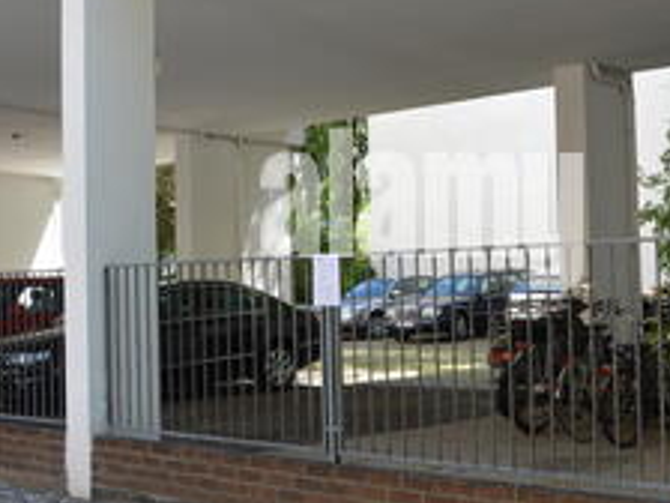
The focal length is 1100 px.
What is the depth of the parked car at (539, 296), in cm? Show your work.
Endpoints: (507, 297), (567, 293)
True size ≈ 31.1 cm
Size in pixels = √((567 − 507)² + (297 − 293)²) = 60 px
Depth = focal length × true size ÷ size in pixels = 1100 × 31.1 ÷ 60 = 570.2 cm
